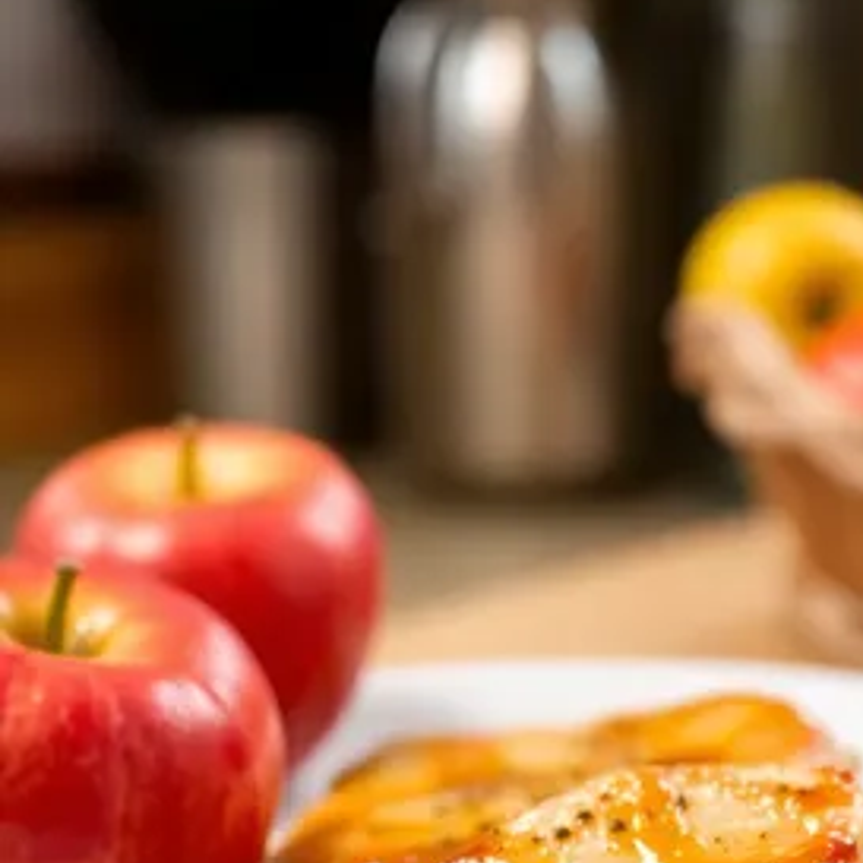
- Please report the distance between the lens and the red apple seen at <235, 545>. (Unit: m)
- It's about 0.894 meters away.
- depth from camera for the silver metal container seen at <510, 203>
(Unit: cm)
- Looks like 162.9 centimeters.
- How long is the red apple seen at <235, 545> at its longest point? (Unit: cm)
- Probably 7.5 centimeters.
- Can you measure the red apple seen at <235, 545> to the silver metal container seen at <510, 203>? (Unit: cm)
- Best guess: 74.8 centimeters.
